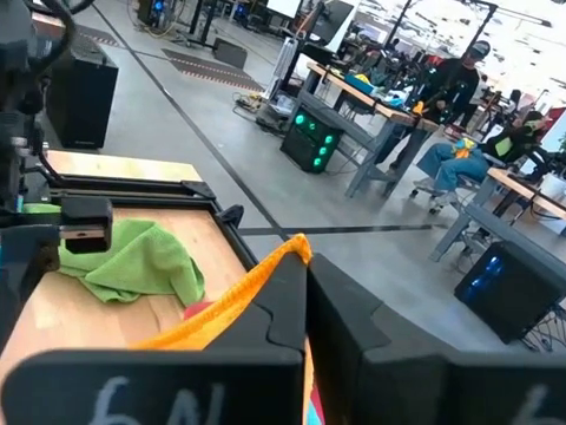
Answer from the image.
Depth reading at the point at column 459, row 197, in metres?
3.71
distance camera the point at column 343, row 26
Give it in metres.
3.98
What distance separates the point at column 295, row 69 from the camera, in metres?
4.59
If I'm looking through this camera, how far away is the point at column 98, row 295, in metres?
0.49
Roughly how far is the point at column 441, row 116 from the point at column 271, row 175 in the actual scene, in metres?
1.69
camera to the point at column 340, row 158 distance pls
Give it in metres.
4.19
